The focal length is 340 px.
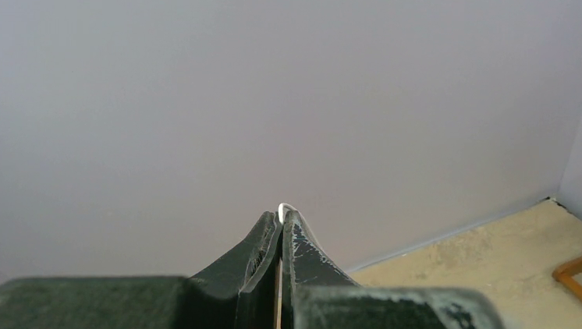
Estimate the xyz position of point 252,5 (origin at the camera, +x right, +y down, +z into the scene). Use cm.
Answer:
(-5.2, -21.4, 45.1)

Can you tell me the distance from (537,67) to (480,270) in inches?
17.24

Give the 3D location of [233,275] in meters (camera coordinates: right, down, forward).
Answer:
(-0.013, 0.025, 0.077)

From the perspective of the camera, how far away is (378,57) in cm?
53.3

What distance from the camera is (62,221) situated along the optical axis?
571 mm

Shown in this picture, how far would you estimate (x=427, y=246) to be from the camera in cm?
81.0

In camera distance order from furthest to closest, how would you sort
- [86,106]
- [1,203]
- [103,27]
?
[1,203] > [86,106] > [103,27]

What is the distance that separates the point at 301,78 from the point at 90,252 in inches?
19.66

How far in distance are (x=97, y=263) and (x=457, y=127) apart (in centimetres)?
74.7

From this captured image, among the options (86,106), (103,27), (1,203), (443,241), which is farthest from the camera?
(443,241)

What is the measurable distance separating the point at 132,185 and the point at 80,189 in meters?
0.08

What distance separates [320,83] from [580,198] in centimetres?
74.0

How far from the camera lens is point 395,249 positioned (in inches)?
32.07

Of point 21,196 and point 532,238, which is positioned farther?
point 532,238

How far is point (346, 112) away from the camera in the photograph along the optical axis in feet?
1.89

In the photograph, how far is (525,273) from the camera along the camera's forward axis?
697 millimetres

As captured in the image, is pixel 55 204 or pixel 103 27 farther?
pixel 55 204

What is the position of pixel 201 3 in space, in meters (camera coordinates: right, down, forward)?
(-0.116, -0.210, 0.436)

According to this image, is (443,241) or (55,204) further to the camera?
(443,241)

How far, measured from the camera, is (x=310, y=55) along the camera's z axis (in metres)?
0.51

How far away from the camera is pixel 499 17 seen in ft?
1.79

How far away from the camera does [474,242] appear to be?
0.79 metres

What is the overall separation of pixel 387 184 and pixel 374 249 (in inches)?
7.46
